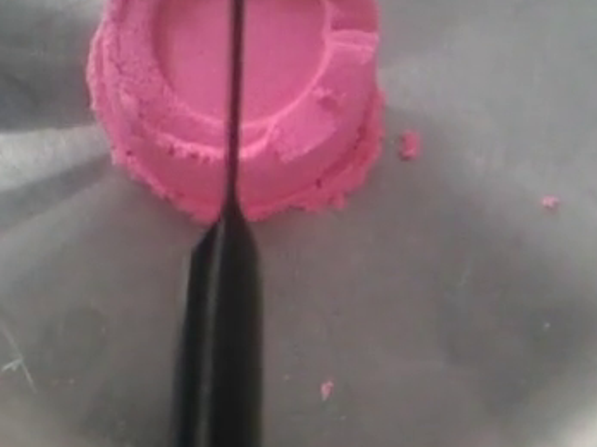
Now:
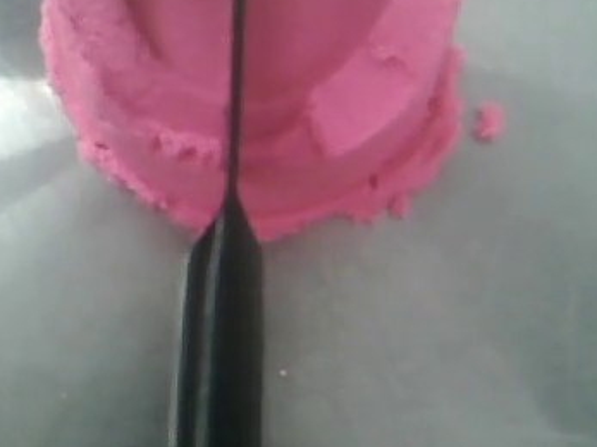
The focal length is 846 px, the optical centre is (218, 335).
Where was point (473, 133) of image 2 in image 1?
[398, 153]
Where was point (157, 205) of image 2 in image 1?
[167, 195]
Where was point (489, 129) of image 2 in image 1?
[409, 151]
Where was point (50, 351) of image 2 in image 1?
[94, 298]
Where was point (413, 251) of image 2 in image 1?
[353, 236]
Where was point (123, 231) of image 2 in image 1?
[148, 215]
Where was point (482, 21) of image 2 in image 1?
[408, 75]
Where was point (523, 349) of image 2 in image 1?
[428, 307]
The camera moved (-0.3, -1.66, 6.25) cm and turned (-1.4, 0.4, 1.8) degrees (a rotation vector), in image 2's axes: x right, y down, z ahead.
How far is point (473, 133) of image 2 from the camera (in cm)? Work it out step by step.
Match in image 1: (398, 153)
Lens distortion: small
With the camera's turn undone = (398, 153) rotated by (1.4, -0.4, -1.8) degrees = (387, 126)
Shift in x = 387 − 473 = -86 px
Pixels from centre = 387 − 218 = 169 px
Depth = (focal length × move right − pixels from centre × move ahead) ÷ shift = (846 × (-0.3) − 169 × 6.25) ÷ (-86) = (-253.8 − 1056.25) ÷ (-86) = -1310.05 ÷ (-86) = 15.2 cm
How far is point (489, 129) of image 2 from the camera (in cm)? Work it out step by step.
Match in image 1: (409, 151)
Lens distortion: small
With the camera's turn undone = (409, 151) rotated by (1.4, -0.4, -1.8) degrees = (398, 124)
Shift in x = 398 − 489 = -91 px
Pixels from centre = 398 − 218 = 180 px
Depth = (focal length × move right − pixels from centre × move ahead) ÷ shift = (846 × (-0.3) − 180 × 6.25) ÷ (-91) = (-253.8 − 1125) ÷ (-91) = -1378.8 ÷ (-91) = 15.2 cm
